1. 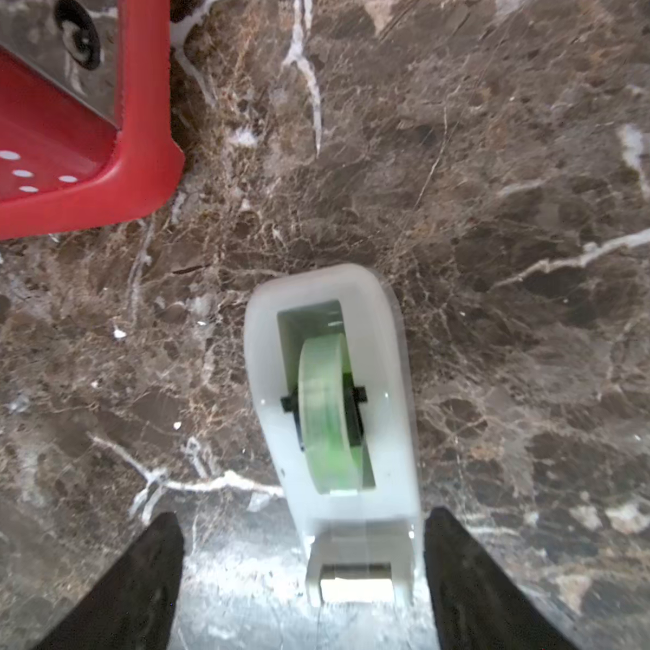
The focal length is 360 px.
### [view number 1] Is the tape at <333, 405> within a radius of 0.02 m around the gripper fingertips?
No.

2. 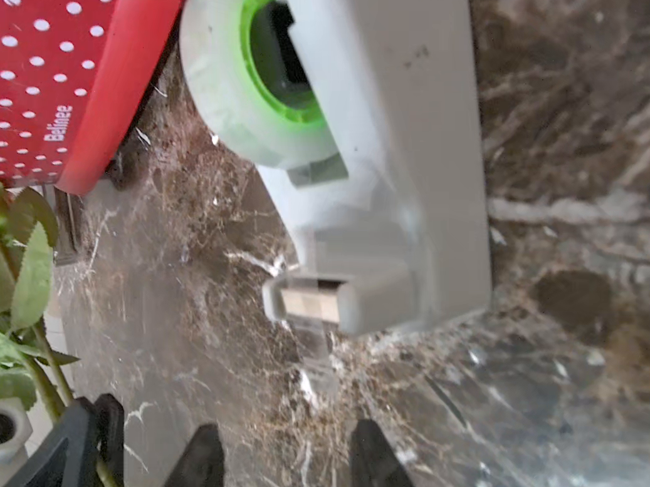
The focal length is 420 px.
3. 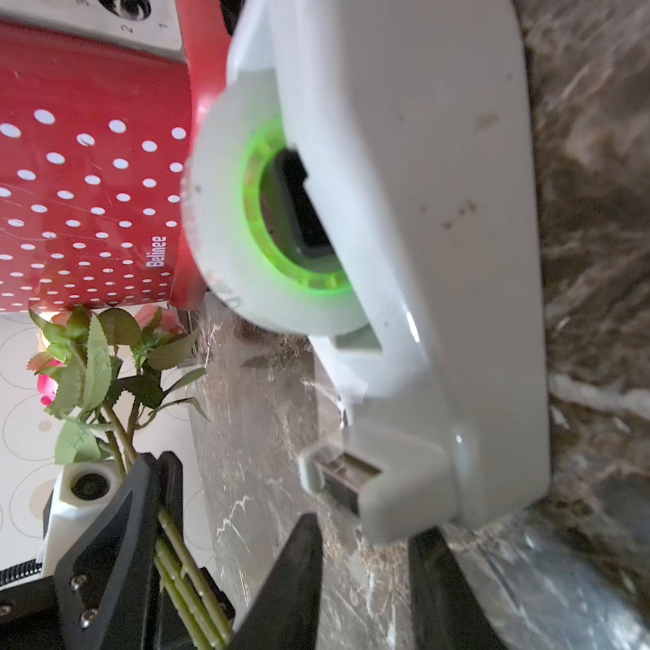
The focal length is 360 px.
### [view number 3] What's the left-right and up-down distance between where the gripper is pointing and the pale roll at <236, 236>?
0.026 m left / 0.070 m up.

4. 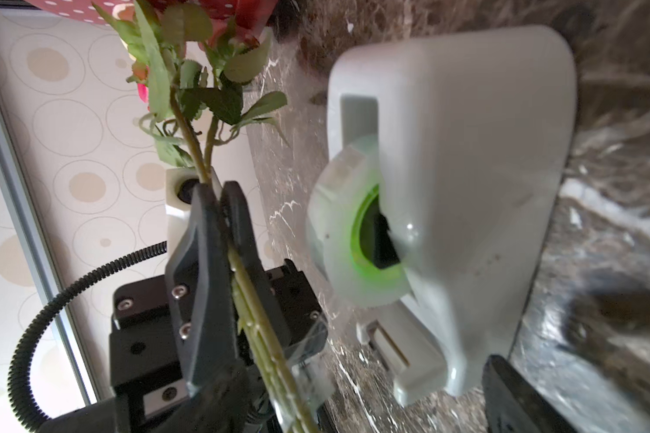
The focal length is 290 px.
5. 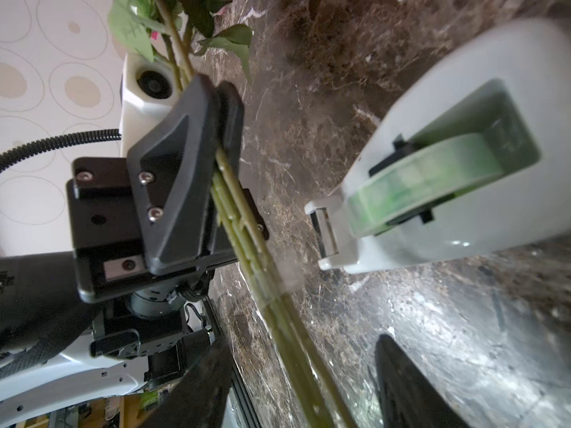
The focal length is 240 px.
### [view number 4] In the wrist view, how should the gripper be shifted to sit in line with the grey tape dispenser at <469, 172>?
0.024 m right / 0.064 m up.

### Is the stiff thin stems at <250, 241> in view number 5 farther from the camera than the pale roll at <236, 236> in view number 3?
Yes.

